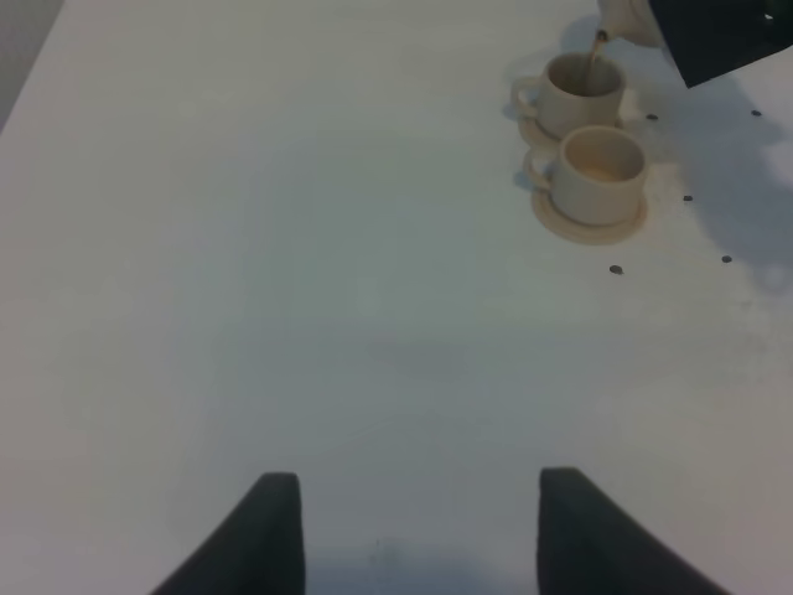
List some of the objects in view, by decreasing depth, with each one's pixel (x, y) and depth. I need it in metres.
beige saucer: [532, 133]; 0.439 m
beige cup: [569, 101]; 0.409 m
beige cup: [599, 176]; 0.402 m
beige saucer: [561, 226]; 0.400 m

